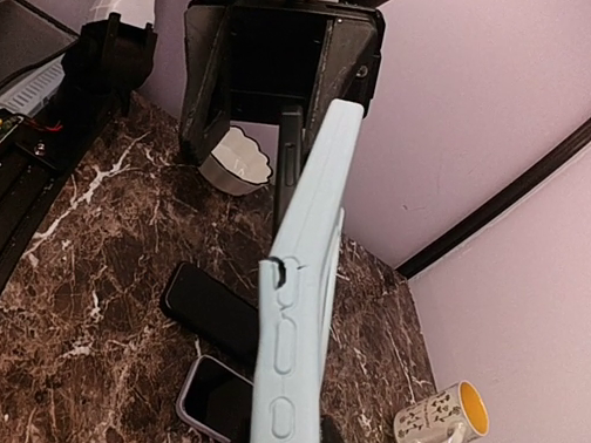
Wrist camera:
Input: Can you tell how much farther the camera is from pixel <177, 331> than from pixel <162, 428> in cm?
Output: 8.0
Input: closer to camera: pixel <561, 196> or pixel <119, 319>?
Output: pixel <119, 319>
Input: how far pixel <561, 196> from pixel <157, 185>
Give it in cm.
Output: 77.6
